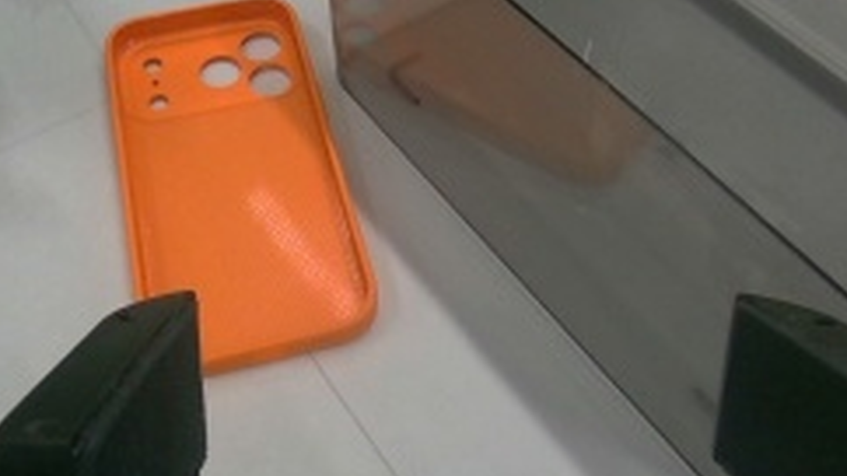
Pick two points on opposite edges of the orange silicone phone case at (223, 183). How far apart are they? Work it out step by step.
Actual size ≈ 7.7 cm
Opposite edges: (128, 208), (338, 155)
Size in the image = √((338 − 128)² + (208 − 155)²) = 217 px
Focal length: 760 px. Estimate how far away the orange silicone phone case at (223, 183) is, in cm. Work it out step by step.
Distance = focal length × actual size ÷ size in the image = 760 × 7.7 ÷ 217 = 27.0 cm
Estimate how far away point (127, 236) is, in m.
0.27
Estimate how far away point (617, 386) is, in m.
0.24
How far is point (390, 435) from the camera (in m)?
0.23
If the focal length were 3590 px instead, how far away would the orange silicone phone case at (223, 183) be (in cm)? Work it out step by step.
Distance = focal length × actual size ÷ size in the image = 3590 × 7.7 ÷ 217 = 127.4 cm
